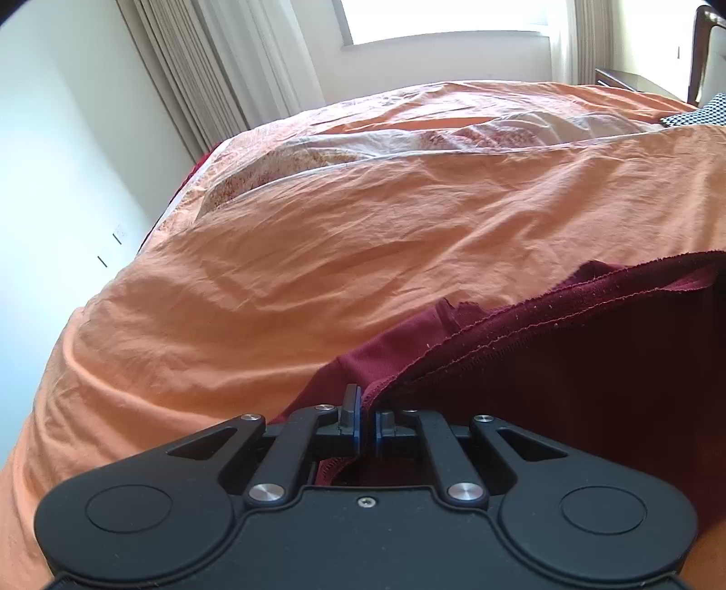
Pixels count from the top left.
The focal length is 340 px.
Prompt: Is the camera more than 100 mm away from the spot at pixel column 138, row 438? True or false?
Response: true

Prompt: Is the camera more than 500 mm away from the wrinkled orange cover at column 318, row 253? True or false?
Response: false

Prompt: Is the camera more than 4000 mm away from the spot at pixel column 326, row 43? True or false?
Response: false

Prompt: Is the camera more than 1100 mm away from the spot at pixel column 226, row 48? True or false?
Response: true

